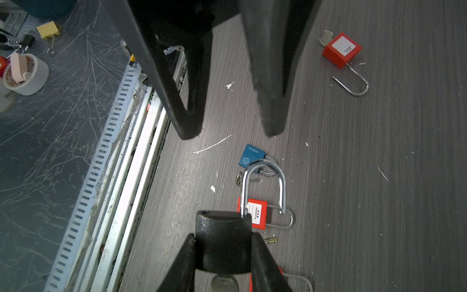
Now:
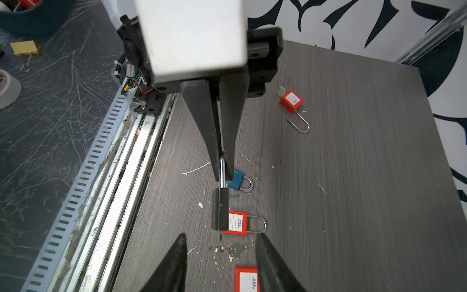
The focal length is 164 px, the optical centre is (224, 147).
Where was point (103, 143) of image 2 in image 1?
[116, 121]
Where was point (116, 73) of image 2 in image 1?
[124, 43]
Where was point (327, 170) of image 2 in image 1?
[395, 150]
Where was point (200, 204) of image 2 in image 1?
[212, 188]
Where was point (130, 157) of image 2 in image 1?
[141, 134]
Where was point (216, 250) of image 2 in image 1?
hidden
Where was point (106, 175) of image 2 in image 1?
[119, 154]
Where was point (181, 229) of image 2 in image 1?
[191, 214]
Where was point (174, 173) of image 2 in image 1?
[184, 152]
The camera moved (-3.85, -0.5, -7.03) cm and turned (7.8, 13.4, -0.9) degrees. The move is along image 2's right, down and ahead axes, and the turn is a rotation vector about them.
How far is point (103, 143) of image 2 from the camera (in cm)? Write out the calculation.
In image 1: (116, 121)
Lens distortion: small
With the camera's turn undone = (116, 121) rotated by (-7.8, -13.4, 0.9) degrees = (52, 138)
Disparity in x = 52 - 103 = -51 px
Pixels from centre = 52 - 224 = -172 px
Depth = (focal length * move right - pixels from centre * move ahead) / disparity = (164 * (-3.85) - (-172) * (-7.03)) / (-51) = (-631.4 - 1209.16) / (-51) = -1840.56 / (-51) = 36.1 cm
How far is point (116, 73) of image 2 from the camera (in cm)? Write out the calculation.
In image 1: (124, 43)
Lens distortion: small, but non-square pixels can throw off triangulation
Depth ~ 41.5 cm
